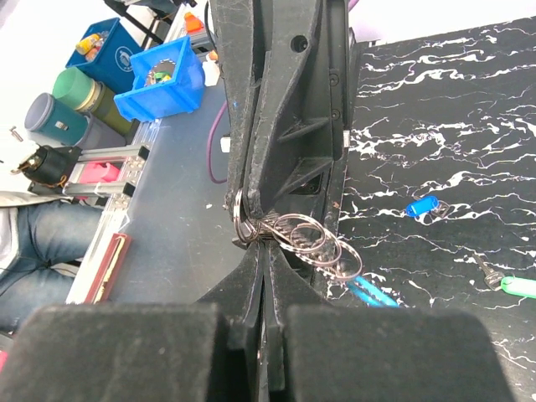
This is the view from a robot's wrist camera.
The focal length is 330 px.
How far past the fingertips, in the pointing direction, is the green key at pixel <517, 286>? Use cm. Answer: Approx. 10.7 cm.
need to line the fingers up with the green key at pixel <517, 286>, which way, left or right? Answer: Right.
